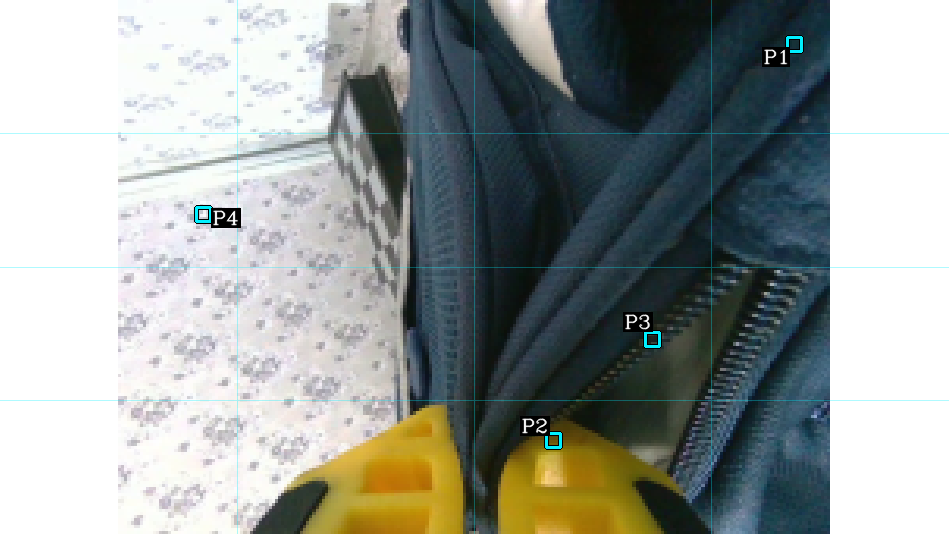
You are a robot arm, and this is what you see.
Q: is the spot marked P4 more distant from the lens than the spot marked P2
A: yes
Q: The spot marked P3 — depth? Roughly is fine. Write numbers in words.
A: sixty-six millimetres
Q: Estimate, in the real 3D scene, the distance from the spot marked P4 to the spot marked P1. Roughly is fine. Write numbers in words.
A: seven hundred ten millimetres
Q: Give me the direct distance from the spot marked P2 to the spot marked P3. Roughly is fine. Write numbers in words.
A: twenty-four millimetres
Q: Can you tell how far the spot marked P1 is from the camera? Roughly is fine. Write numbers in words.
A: forty-eight millimetres
